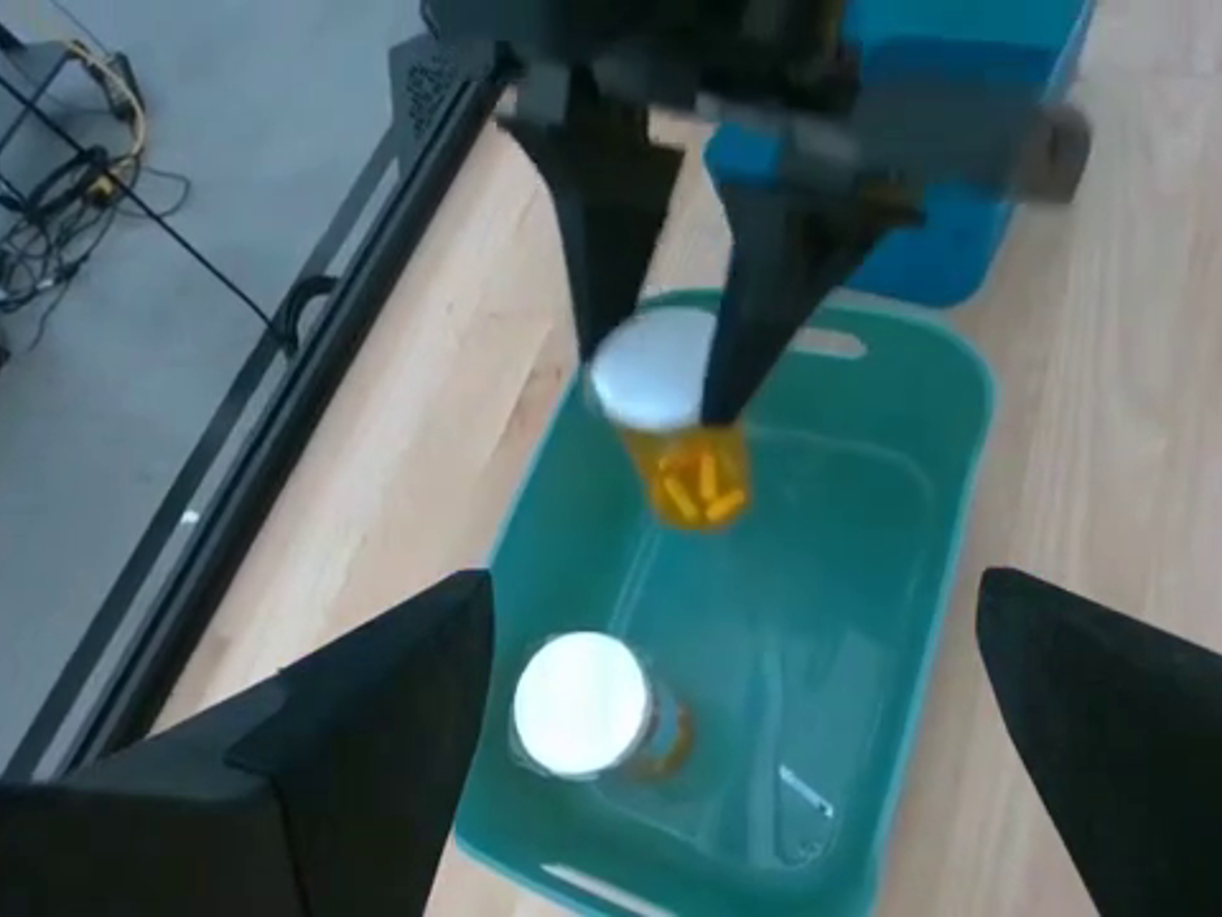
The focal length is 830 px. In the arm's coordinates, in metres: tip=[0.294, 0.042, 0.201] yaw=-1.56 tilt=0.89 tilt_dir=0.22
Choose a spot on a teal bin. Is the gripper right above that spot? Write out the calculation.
Teal bin: at (775, 612)
Where the gripper would land: (849, 805)
Offset right in the picture ≈ -0.021 m
Offset up in the picture ≈ 0.072 m
Picture right, in the arm's axes = (cos(yaw), sin(yaw)) = (cos(-1.56), sin(-1.56)) = (0.011, -1.000)
Picture up, in the arm's axes = (-sin(yaw), cos(yaw)) = (1.000, 0.011)
Move = offset right × picture right + offset up × picture up = -0.021 × (0.011, -1.000) + 0.072 × (1.000, 0.011) = (0.072, 0.022) m
Goal = tip + move = (0.294, 0.042) + (0.072, 0.022) = (0.366, 0.064) m
Distance to move = √(0.072² + 0.022²) = 0.075 m
Lined up (within 0.02 m)? 0.075 ≥ 0.02, so no
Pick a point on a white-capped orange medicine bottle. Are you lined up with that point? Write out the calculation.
White-capped orange medicine bottle: at (691, 457)
Where the gripper would land: (849, 805)
Offset right in the picture ≈ -0.030 m
Offset up in the picture ≈ 0.086 m
Picture right, in the arm's axes = (cos(yaw), sin(yaw)) = (cos(-1.56), sin(-1.56)) = (0.011, -1.000)
Picture up, in the arm's axes = (-sin(yaw), cos(yaw)) = (1.000, 0.011)
Move = offset right × picture right + offset up × picture up = -0.030 × (0.011, -1.000) + 0.086 × (1.000, 0.011) = (0.086, 0.031) m
Goal = tip + move = (0.294, 0.042) + (0.086, 0.031) = (0.380, 0.073) m
Distance to move = √(0.086² + 0.031²) = 0.091 m
Lined up (within 0.02 m)? 0.091 ≥ 0.02, so no
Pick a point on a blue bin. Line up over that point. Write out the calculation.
Blue bin: at (991, 39)
Where the gripper would land: (849, 805)
Offset right in the picture ≈ 0.113 m
Offset up in the picture ≈ 0.362 m
Picture right, in the arm's axes = (cos(yaw), sin(yaw)) = (cos(-1.56), sin(-1.56)) = (0.011, -1.000)
Picture up, in the arm's axes = (-sin(yaw), cos(yaw)) = (1.000, 0.011)
Move = offset right × picture right + offset up × picture up = 0.113 × (0.011, -1.000) + 0.362 × (1.000, 0.011) = (0.363, -0.109) m
Goal = tip + move = (0.294, 0.042) + (0.363, -0.109) = (0.657, -0.067) m
Distance to move = √(0.363² + (-0.109)²) = 0.379 m
Lined up before the move (within 0.02 m)? 0.379 ≥ 0.02, so no
